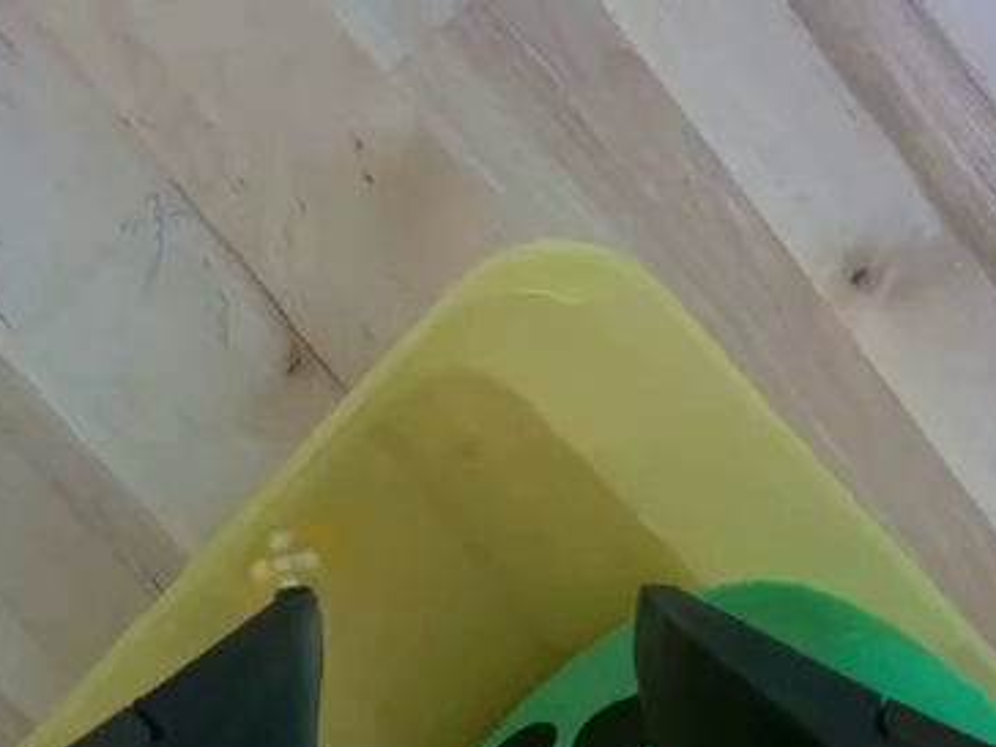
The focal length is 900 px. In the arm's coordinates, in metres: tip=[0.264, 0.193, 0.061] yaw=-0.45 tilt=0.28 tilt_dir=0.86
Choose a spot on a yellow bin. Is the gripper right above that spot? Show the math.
Yellow bin: at (556, 463)
Where the gripper would land: (441, 547)
Gap right in the image ≈ 0.023 m
Gap up in the image ≈ 0.017 m
Image right, in the arm's axes = (cos(yaw), sin(yaw)) = (cos(-0.45), sin(-0.45)) = (0.900, -0.435)
Image up, in the arm's axes = (-sin(yaw), cos(yaw)) = (0.435, 0.900)
Move = gap right × image right + gap up × image up = 0.023 × (0.900, -0.435) + 0.017 × (0.435, 0.900) = (0.028, 0.005) m
New position = tip + move = (0.264, 0.193) + (0.028, 0.005) = (0.292, 0.198) m
Distance to move = √(0.028² + 0.005²) = 0.028 m
Lined up (within 0.02 m)? 0.028 ≥ 0.02, so no
